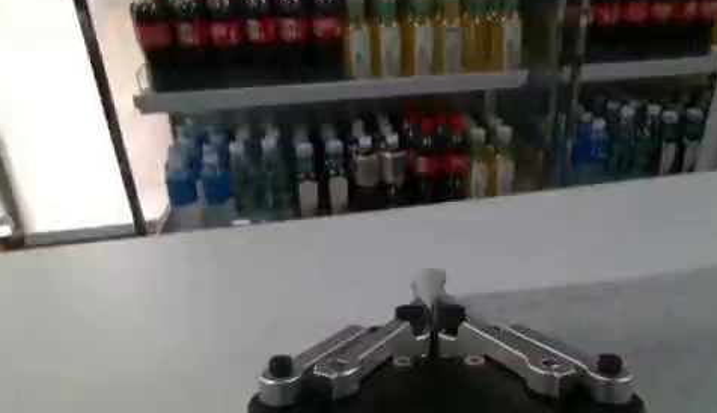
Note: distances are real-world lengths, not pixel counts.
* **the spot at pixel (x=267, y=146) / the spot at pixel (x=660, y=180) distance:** 34.6 inches
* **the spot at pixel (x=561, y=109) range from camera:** 43.1 inches
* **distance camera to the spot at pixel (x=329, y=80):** 44.1 inches
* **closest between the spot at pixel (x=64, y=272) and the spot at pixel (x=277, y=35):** The spot at pixel (x=64, y=272)
